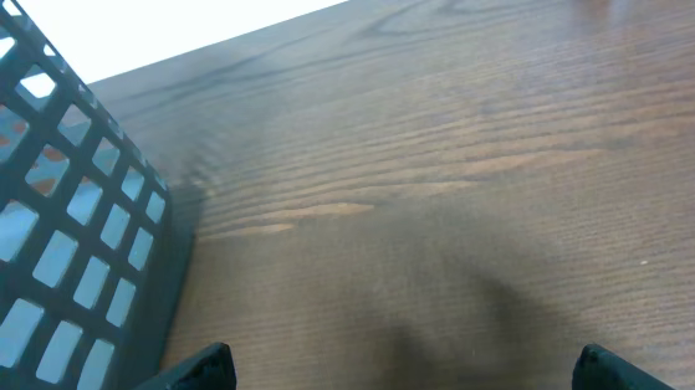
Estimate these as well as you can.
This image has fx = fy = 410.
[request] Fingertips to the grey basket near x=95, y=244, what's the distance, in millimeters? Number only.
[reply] 194
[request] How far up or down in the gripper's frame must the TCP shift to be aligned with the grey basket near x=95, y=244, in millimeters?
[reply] 28 down
